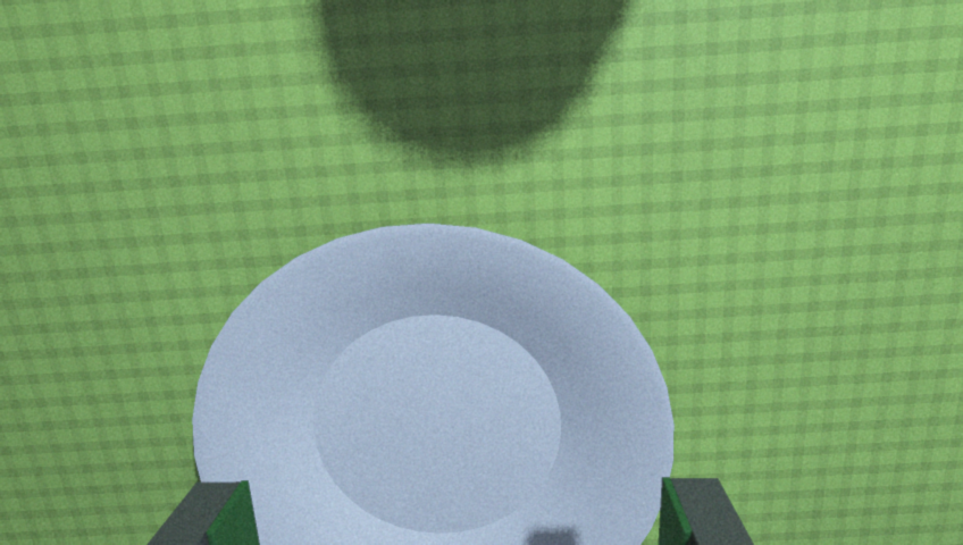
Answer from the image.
[request] If you want to line up with the plate near <435, 397>, is it a left or a right move?
[reply] The answer is left.
[request] Could you estimate how far the point at <867, 105> is from the fingertips of the gripper? A rough figure will do.
[reply] About 16 cm from the point at <867, 105>.
[request] Give me the in-plane correction for aiming the gripper at the point at <839, 6>. A rough figure will do.
[reply] 10 cm right and 12 cm up.
[request] Using the camera on my hand, how far up or down is the point at <903, 235> from where I point? A rough figure will do.
[reply] Go 5 cm up.
[request] How far to the side of the end effector does the point at <903, 235> lie? A rough figure will do.
[reply] It comes to 13 cm right.
